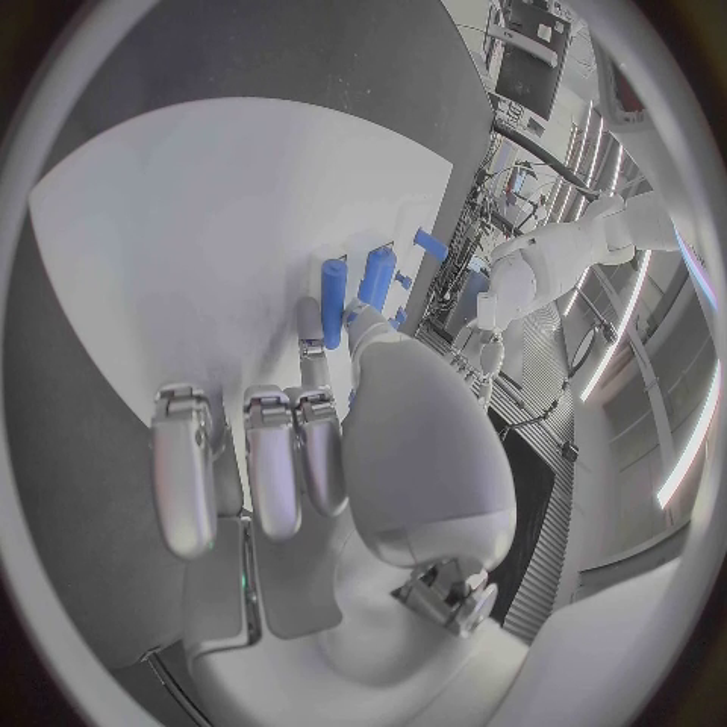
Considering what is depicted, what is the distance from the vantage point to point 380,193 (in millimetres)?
138

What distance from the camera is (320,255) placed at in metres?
0.123

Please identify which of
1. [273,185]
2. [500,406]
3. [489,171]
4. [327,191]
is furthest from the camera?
[500,406]

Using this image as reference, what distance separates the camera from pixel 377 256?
13.8 cm

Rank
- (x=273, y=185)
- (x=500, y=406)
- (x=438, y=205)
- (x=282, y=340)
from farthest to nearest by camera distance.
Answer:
1. (x=500, y=406)
2. (x=438, y=205)
3. (x=282, y=340)
4. (x=273, y=185)

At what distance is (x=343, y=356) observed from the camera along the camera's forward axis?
9.50 inches

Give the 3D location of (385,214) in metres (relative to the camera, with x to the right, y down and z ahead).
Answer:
(0.025, -0.103, 0.159)

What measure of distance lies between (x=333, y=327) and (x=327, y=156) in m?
0.083

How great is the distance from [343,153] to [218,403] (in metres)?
0.137

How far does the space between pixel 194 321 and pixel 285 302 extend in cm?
5.6

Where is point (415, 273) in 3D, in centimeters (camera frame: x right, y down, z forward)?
(10.5, -12.8, 34.4)

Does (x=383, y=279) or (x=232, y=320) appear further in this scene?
(x=383, y=279)

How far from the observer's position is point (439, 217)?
0.319 meters

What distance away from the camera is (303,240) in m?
0.105

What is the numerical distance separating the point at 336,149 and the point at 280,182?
3.8 centimetres

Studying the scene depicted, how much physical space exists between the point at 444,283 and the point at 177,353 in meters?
0.838

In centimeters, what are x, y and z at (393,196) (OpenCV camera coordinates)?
(3.1, -11.5, 15.3)

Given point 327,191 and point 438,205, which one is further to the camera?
point 438,205

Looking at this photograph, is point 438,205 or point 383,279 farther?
point 438,205

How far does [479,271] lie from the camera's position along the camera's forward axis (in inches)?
41.60

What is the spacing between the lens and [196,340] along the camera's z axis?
0.077 meters

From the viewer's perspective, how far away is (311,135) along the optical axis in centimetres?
7.2
